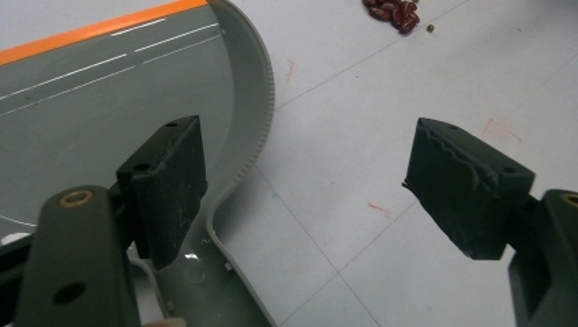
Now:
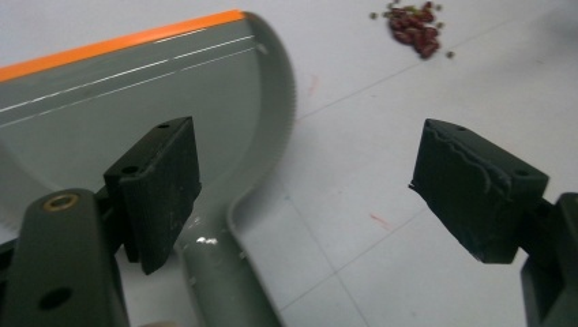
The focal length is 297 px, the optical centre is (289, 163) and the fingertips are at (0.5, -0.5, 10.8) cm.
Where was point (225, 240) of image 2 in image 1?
[208, 251]
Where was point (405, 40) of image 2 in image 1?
[382, 16]
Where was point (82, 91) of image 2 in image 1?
[25, 96]
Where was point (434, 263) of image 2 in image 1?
[442, 250]
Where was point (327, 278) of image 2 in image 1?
[330, 280]
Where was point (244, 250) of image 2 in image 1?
[230, 260]
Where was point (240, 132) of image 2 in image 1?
[214, 128]
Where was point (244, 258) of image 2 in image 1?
[231, 269]
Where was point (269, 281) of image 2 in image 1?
[263, 292]
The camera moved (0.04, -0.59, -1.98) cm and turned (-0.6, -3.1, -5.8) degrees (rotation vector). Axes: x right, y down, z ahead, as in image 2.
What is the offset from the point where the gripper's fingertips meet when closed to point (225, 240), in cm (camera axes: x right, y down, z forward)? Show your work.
Same point in image 1: (208, 251)
Lens distortion: small
Without the rotation = (208, 251) rotated by (0.6, 3.1, 5.8) degrees = (217, 239)
Disparity in x = 217 - 225 = -8 px, too small to triangulate
Estimated depth ≈ 16.0 cm
Right of the camera = (x - centre x) * depth / focal length = (225 - 289) * 16.0 / 297 = -3.4 cm
Down from the camera = (y - centre y) * depth / focal length = (240 - 163) * 16.0 / 297 = 4.1 cm
Offset = (right, down, depth) - fingertips = (-3.4, 4.1, 16.0) - (0.5, -0.5, 10.8) = (-3.9, 4.6, 5.2) cm
Between the fingers? no
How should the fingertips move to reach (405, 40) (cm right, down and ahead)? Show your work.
Same point in image 1: (382, 16)
Lens distortion: small
Without the rotation = (382, 16) rotated by (0.6, 3.1, 5.8) degrees = (416, 20)
Disparity in y = 20 - 40 = -20 px
Pixels from centre = 20 - 163 = -143 px
Depth = (focal length * move down - pixels from centre * move ahead) / disparity = (297 * (-0.59) - (-143) * (-1.98)) / (-20) = (-175.23 - 283.14) / (-20) = -458.37 / (-20) = 22.9 cm
Right of the camera = (x - centre x) * depth / focal length = (405 - 289) * 22.9 / 297 = 8.9 cm
Down from the camera = (y - centre y) * depth / focal length = (40 - 163) * 22.9 / 297 = -9.5 cm
Offset = (right, down, depth) - fingertips = (8.9, -9.5, 22.9) - (0.5, -0.5, 10.8) = (8.4, -9.0, 12.1) cm
Between the fingers? no
